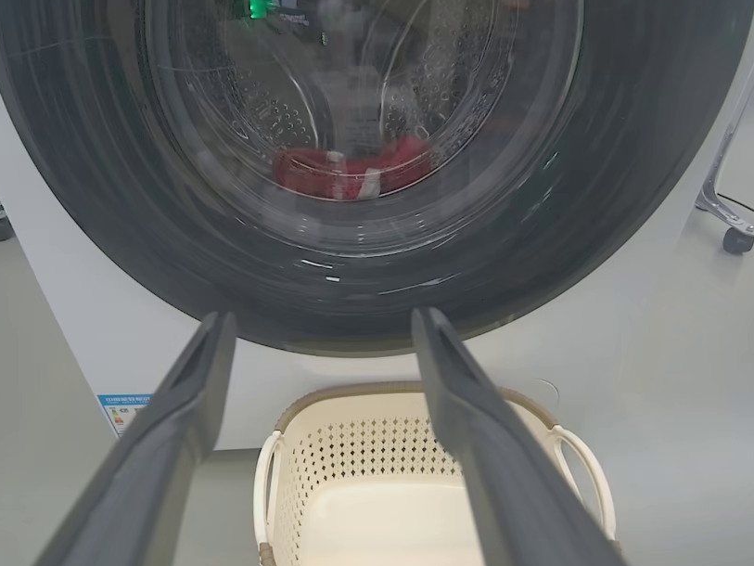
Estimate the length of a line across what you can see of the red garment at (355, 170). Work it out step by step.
Real span ~ 14.2 cm
Opposite edges: (276, 179), (430, 163)
Span in the image = sqrt((430 - 276)**2 + (179 - 163)**2) = 155 px
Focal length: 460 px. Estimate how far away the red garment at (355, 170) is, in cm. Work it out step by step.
Depth = focal length * real span / span in the image = 460 * 14.2 / 155 = 42.1 cm
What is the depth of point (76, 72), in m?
0.290
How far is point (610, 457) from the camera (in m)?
0.527
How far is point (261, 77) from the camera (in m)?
0.377
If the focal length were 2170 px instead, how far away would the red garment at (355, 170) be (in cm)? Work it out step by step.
Depth = focal length * real span / span in the image = 2170 * 14.2 / 155 = 198.8 cm
